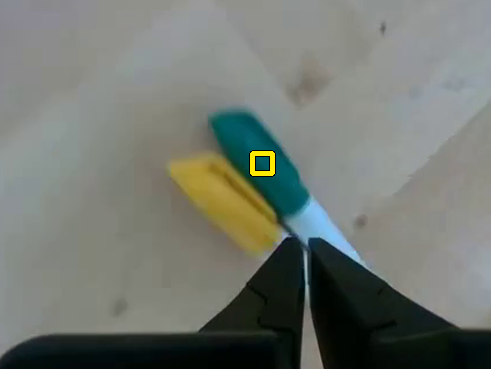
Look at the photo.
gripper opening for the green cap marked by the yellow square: 16 mm
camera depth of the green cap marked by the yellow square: 116 mm
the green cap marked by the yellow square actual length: 40 mm
